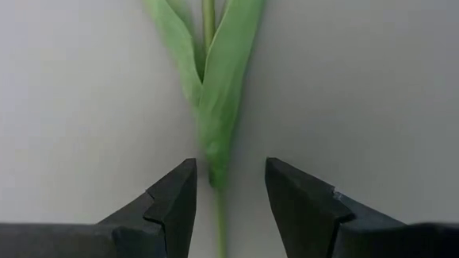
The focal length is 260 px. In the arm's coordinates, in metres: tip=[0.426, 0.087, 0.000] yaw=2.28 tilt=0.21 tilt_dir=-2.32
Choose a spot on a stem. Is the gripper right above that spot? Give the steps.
Stem: at (219, 155)
Going straight down, the gripper lands at: (231, 174)
Offset right in the image: about -0.006 m
Offset up in the image: about 0.009 m
Image right, in the arm's axes = (cos(yaw), sin(yaw)) = (cos(2.28), sin(2.28)) = (-0.651, 0.759)
Image up, in the arm's axes = (-sin(yaw), cos(yaw)) = (-0.759, -0.651)
Move = offset right * image right + offset up * image up = -0.006 * (-0.651, 0.759) + 0.009 * (-0.759, -0.651) = (-0.003, -0.010) m
New position = tip + move = (0.426, 0.087) + (-0.003, -0.010) = (0.423, 0.077) m
Length of the move = sqrt((-0.003)^2 + (-0.010)^2) = 0.010 m
Lined up (within 0.02 m)? 0.010 < 0.02, so yes
